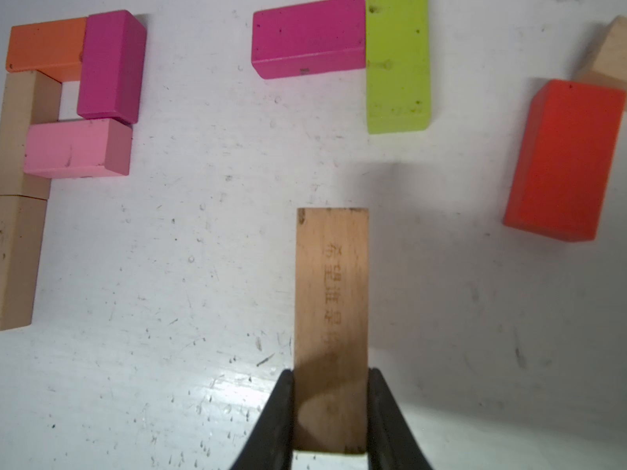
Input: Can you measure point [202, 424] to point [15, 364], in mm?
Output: about 132 mm
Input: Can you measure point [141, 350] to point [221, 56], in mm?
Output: about 168 mm
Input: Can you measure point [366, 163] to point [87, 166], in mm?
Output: about 159 mm
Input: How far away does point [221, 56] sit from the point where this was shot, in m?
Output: about 0.163 m
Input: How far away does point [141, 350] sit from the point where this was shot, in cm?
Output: about 15.9 cm
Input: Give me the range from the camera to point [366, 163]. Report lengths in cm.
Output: about 13.7 cm
